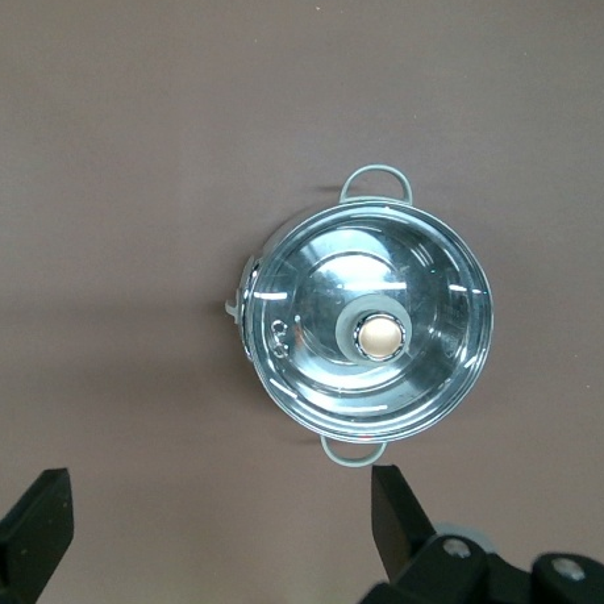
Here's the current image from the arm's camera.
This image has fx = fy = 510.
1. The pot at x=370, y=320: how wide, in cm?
23.8 centimetres
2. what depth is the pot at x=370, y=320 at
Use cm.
45.0 centimetres
